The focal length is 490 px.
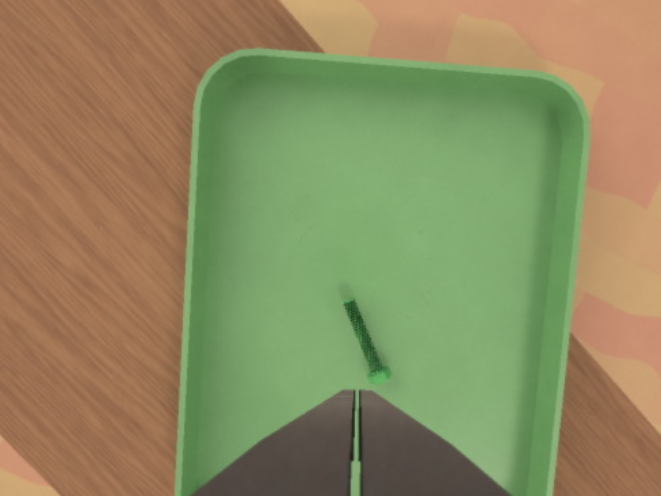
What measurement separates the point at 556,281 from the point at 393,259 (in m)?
0.09

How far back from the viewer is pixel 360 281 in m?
0.29

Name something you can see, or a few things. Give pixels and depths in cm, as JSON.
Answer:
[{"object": "tray", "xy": [392, 232], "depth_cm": 28.7}, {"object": "bolt", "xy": [366, 344], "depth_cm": 27.9}]

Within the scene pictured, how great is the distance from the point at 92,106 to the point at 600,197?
0.30m

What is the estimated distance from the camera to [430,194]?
0.28 meters

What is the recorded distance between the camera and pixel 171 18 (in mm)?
291

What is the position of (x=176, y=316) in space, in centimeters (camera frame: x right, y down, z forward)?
(-9.2, 4.2, 29.7)

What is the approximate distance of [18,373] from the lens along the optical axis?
0.30 metres

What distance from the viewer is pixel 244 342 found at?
0.29 metres

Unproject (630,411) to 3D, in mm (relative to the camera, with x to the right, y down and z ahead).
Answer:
(185, 101, 287)

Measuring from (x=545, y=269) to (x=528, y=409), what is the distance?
86 mm

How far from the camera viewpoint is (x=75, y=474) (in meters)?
0.30

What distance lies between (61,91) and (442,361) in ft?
0.90

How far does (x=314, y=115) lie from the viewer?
11.27 inches

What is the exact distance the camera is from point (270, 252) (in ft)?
0.95
